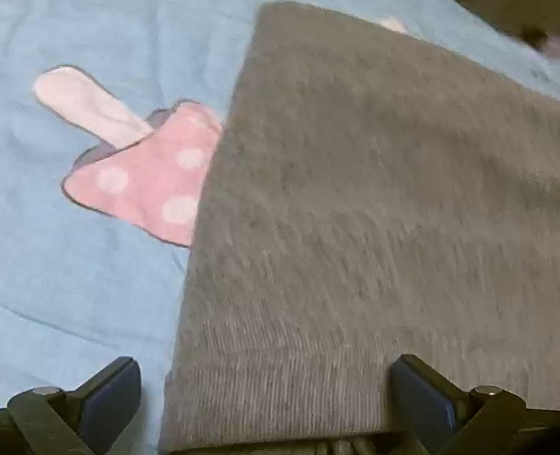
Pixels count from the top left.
Query: Let me know the depth of the spot at pixel (x=113, y=227).
Result: About 0.223 meters.
Query: Along the viewing direction, how far away is the spot at pixel (x=127, y=289)?
Result: It's roughly 0.208 meters from the lens.
Query: Which has the lower depth value, the spot at pixel (x=543, y=17) or the spot at pixel (x=162, y=260)?
Result: The spot at pixel (x=162, y=260) is closer to the camera.
Query: Which is closer to where the photo was taken from, the spot at pixel (x=153, y=354) or the spot at pixel (x=475, y=31)?
Result: That's the spot at pixel (x=153, y=354).
Query: Tell me the distance from the viewpoint to the spot at pixel (x=129, y=236).
Result: 0.224 meters or so.
Query: Give the 3D distance separating the spot at pixel (x=127, y=289) and the spot at pixel (x=475, y=31).
Result: 0.481 meters
Query: need distance the spot at pixel (x=543, y=17) to the spot at pixel (x=153, y=354)
Result: Around 1.335 meters, point to point.
